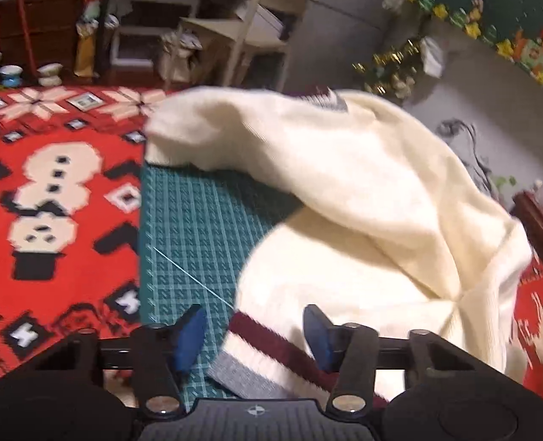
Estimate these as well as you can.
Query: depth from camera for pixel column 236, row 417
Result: 5.4cm
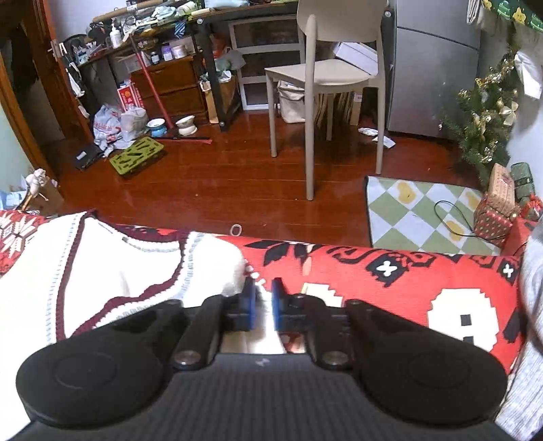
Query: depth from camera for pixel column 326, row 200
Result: 95.4cm
